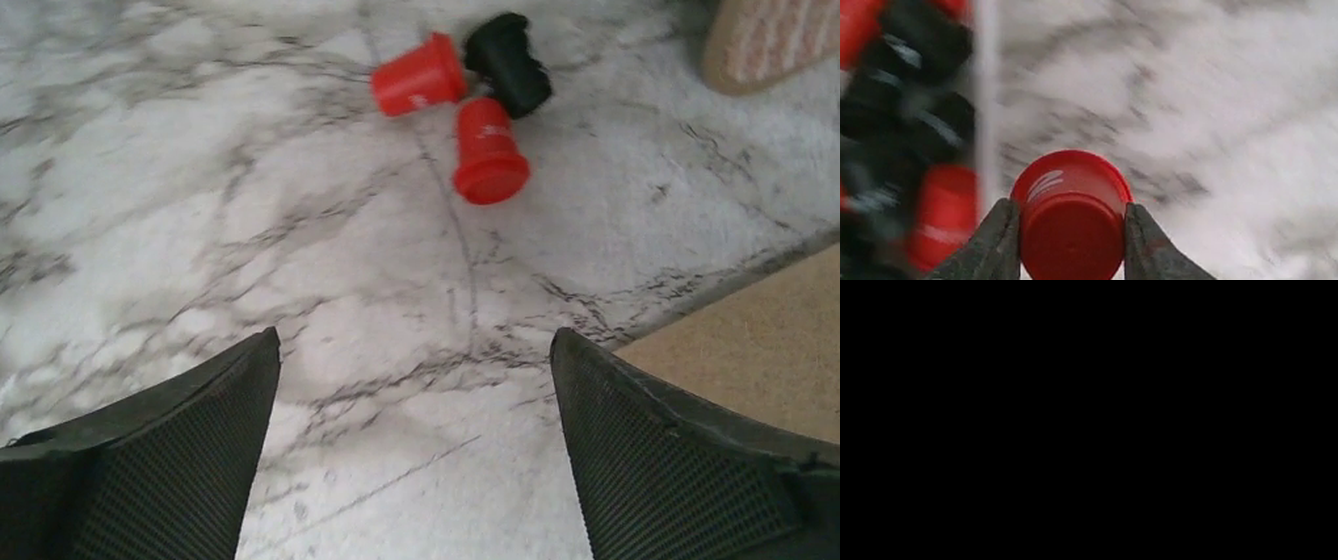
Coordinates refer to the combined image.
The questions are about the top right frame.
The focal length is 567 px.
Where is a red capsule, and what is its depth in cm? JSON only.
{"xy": [1071, 231], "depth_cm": 12.7}
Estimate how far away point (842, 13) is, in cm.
26.7
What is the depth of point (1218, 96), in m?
0.304
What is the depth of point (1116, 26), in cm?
30.9
